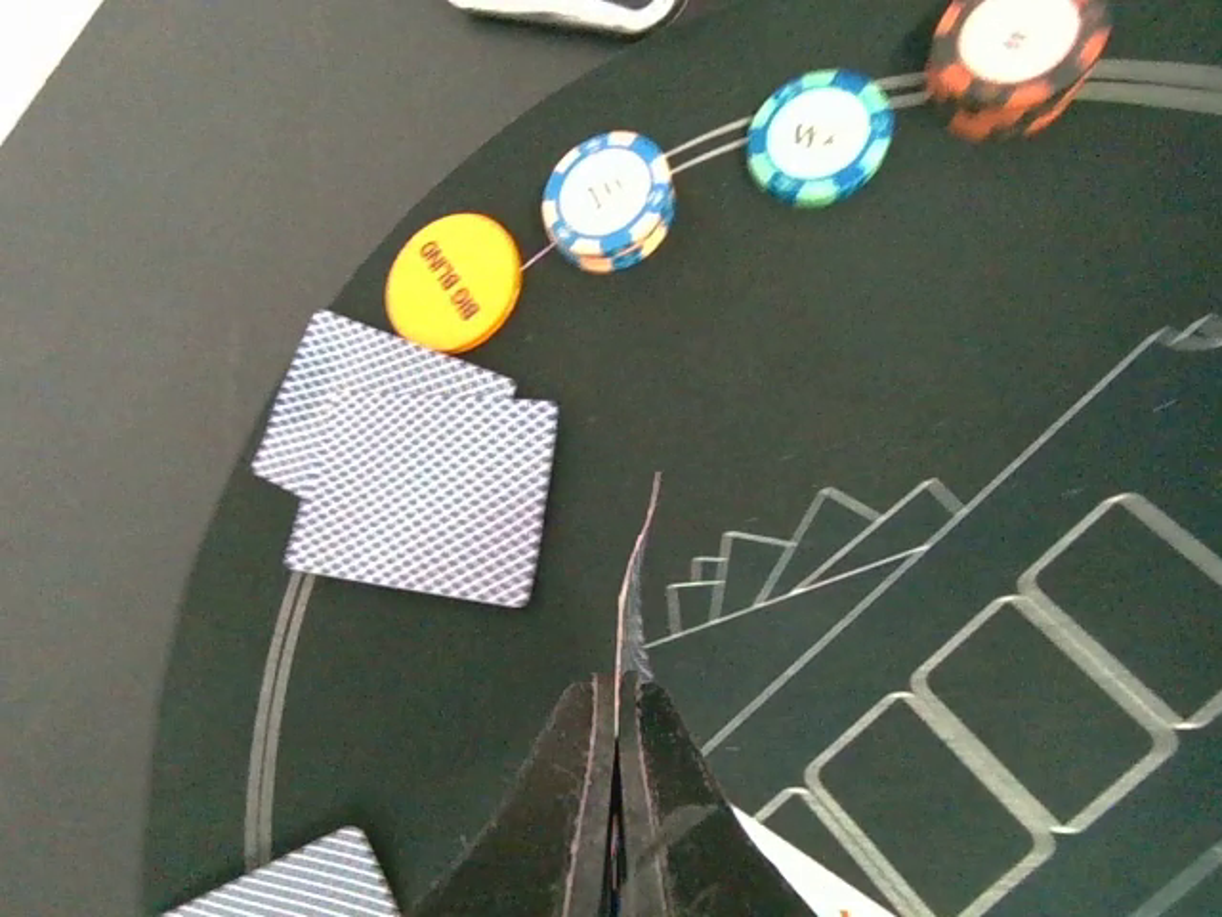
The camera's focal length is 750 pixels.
The blue-white chip seen at (821, 132) has a width of 42 millimetres.
The blue-white chip seen at (821, 132) has a depth from the camera of 215 millimetres.
The card seen at (426, 501) sits 236 millimetres from the camera.
